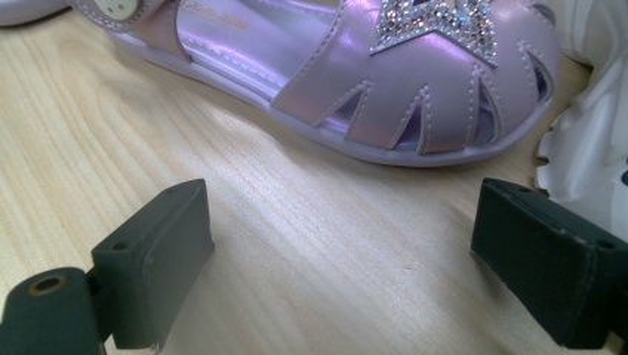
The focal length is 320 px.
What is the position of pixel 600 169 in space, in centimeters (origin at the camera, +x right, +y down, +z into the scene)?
(7.9, -0.2, 8.7)

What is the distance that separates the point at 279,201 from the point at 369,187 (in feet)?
0.102

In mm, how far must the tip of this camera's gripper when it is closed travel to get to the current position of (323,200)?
7

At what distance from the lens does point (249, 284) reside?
0.315 ft

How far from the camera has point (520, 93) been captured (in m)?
0.093

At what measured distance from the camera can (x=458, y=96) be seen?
0.294 ft

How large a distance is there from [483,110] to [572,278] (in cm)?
5.3

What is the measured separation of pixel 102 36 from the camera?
14.9 cm

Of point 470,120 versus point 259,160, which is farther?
point 259,160

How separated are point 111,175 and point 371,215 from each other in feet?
0.303

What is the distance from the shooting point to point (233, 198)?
10.9 centimetres

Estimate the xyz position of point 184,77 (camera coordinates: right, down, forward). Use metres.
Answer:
(-0.055, -0.042, 0.136)

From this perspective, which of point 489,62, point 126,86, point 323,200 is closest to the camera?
point 489,62

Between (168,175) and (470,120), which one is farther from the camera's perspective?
(168,175)

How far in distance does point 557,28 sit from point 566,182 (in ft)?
0.286

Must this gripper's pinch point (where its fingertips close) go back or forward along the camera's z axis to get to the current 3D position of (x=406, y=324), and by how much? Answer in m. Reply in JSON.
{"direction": "back", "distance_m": 0.022}

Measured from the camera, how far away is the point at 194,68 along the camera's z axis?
0.405 feet

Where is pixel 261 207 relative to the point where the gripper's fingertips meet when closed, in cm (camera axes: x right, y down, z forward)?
(-2.6, 0.4, -0.5)

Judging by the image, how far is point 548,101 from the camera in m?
0.102

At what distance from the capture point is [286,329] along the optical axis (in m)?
0.090

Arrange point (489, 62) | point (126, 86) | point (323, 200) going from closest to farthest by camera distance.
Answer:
point (489, 62)
point (323, 200)
point (126, 86)

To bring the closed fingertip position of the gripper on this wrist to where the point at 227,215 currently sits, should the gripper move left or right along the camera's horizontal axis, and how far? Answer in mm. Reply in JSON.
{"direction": "left", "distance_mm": 37}

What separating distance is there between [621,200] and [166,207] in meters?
0.109

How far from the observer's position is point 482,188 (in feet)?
0.277

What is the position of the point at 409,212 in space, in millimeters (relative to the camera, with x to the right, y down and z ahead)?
(32, 12, 106)

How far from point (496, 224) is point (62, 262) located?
0.416 ft

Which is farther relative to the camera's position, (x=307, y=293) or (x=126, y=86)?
(x=126, y=86)
